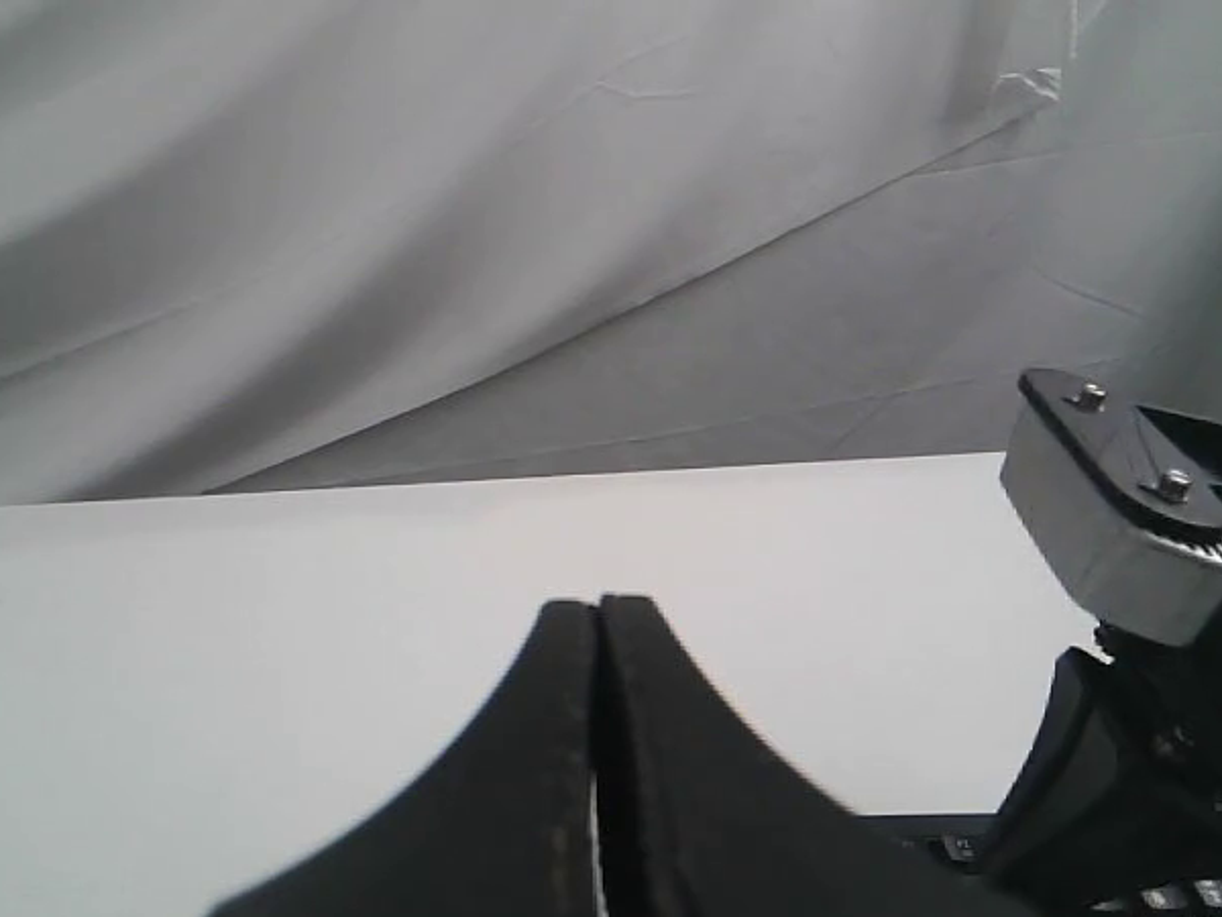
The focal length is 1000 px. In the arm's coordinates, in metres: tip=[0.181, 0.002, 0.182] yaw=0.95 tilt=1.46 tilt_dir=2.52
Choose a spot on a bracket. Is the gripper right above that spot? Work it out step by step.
Bracket: at (1123, 512)
Where the gripper would land: below the picture
Error right in the picture ≈ 0.067 m
Error up in the picture ≈ 0.020 m
Picture right, in the arm's axes = (cos(yaw), sin(yaw)) = (cos(0.95), sin(0.95)) = (0.582, 0.813)
Picture up, in the arm's axes = (-sin(yaw), cos(yaw)) = (-0.813, 0.582)
Move = error right × picture right + error up × picture up = 0.067 × (0.582, 0.813) + 0.020 × (-0.813, 0.582) = (0.023, 0.066) m
New position = tip + move = (0.181, 0.002) + (0.023, 0.066) = (0.204, 0.068) m
Length of the move = √(0.023² + 0.066²) = 0.070 m
Lined up (within 0.02 m)? 0.070 ≥ 0.02, so no
